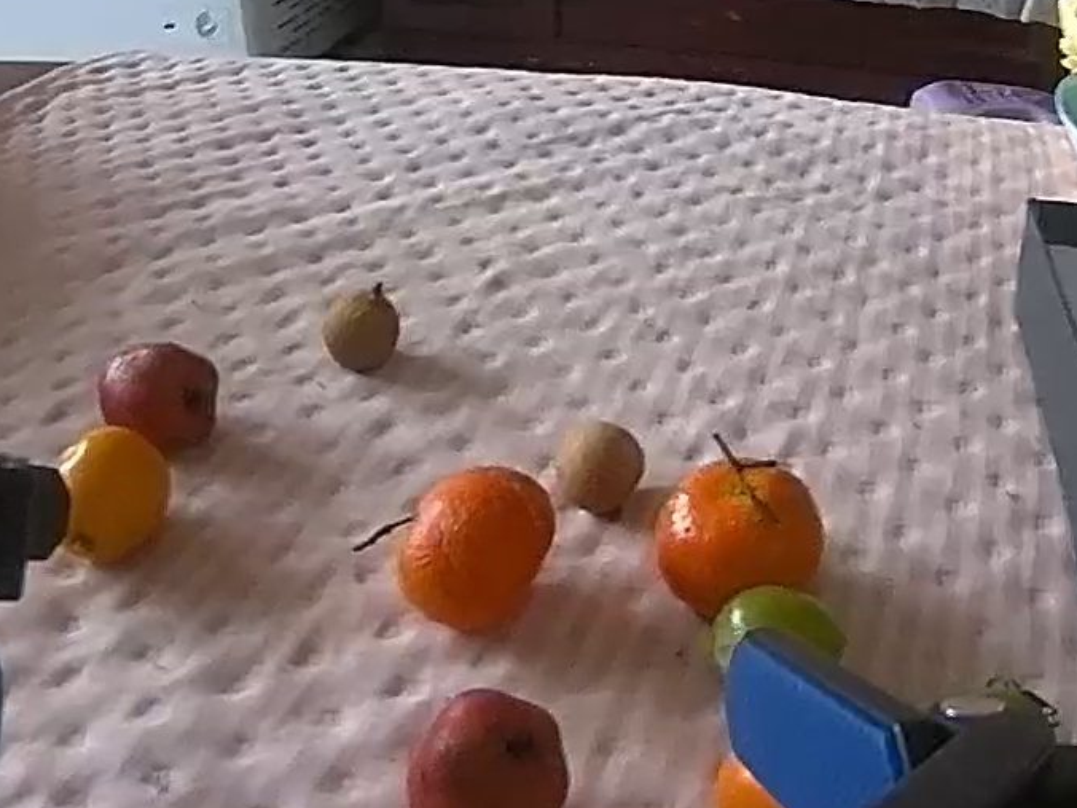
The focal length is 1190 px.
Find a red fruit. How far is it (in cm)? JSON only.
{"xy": [156, 389], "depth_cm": 34.0}
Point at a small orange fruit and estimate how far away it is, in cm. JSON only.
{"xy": [112, 475], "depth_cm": 30.1}
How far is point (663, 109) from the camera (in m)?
0.55
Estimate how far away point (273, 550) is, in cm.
30.9
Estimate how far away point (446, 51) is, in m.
2.03
